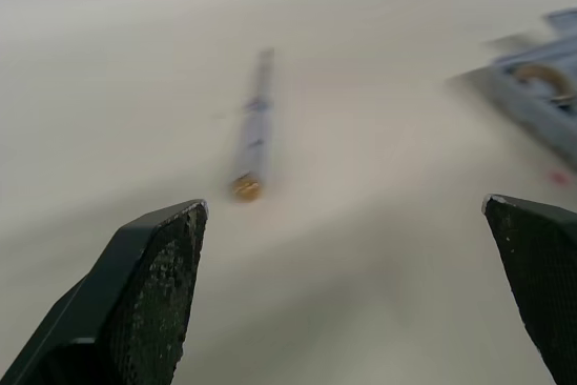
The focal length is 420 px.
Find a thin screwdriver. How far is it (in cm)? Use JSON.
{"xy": [253, 138], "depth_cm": 19.7}
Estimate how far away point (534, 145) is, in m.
0.226
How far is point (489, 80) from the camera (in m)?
0.259
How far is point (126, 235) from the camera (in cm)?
7.3
